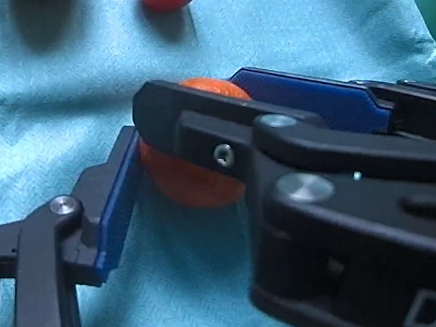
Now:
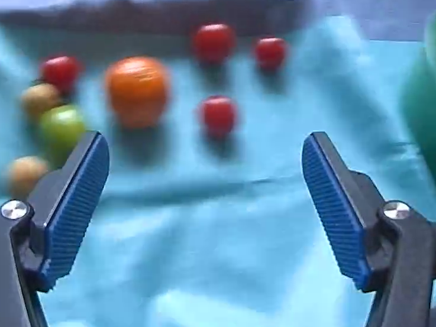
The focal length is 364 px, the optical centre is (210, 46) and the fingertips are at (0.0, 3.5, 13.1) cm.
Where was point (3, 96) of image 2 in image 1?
out of view
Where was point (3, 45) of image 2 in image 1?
out of view
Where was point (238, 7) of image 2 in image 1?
out of view
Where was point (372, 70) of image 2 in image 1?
out of view
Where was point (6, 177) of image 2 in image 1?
out of view
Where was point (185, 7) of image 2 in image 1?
out of view
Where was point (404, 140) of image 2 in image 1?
[425, 36]
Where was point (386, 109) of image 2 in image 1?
out of view
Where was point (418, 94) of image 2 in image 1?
out of view
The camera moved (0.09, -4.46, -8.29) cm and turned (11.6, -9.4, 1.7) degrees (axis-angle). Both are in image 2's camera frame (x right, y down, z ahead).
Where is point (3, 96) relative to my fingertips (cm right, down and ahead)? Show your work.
In image 1: out of view, so can't triangulate
Estimated depth: about 21.0 cm
Right of the camera: about -13.6 cm
Down from the camera: about 3.3 cm
Offset = (right, down, depth) - fingertips = (-13.6, 3.3, 21.0) - (0.0, 3.5, 13.1) = (-13.6, -0.2, 7.9) cm
Would the fingertips close on that exact spot? no
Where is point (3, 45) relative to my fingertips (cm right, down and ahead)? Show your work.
In image 1: out of view, so can't triangulate
Estimated depth: about 22.9 cm
Right of the camera: about -14.7 cm
Down from the camera: about -0.1 cm
Offset = (right, down, depth) - fingertips = (-14.7, -0.1, 22.9) - (0.0, 3.5, 13.1) = (-14.7, -3.6, 9.8) cm
Would the fingertips close on that exact spot? no
